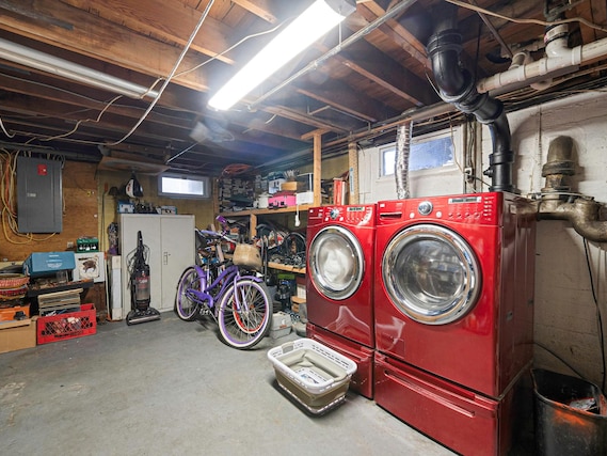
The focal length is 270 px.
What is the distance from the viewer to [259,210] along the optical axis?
4152mm

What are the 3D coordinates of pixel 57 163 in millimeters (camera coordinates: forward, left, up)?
(3850, 3551, 921)

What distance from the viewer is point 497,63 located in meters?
2.14

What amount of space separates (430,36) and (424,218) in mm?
1111

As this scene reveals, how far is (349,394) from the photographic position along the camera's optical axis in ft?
7.49

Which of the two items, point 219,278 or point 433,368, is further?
point 219,278

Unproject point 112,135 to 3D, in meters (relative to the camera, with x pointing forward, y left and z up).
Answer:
(3.54, 2.52, 1.22)

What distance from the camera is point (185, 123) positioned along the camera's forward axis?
9.96 ft

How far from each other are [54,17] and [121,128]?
67.0 inches

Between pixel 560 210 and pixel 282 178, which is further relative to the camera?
pixel 282 178

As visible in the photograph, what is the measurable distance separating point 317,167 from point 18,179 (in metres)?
4.00

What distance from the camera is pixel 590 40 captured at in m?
1.68

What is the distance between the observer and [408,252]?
2012mm

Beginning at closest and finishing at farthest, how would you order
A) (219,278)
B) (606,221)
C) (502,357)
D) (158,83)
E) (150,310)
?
1. (502,357)
2. (606,221)
3. (158,83)
4. (219,278)
5. (150,310)

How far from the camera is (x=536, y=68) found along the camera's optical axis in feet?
5.50

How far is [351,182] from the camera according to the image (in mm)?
3360

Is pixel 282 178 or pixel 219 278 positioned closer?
pixel 219 278

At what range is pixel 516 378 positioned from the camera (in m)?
1.83

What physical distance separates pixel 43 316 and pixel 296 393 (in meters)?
3.28

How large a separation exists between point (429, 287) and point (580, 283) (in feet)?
3.88

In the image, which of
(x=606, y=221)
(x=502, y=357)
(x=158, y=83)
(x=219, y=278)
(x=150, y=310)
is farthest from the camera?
(x=150, y=310)

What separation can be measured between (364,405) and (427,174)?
87.4 inches

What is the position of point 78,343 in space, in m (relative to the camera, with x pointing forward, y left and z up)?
(3.21, 2.70, -1.38)
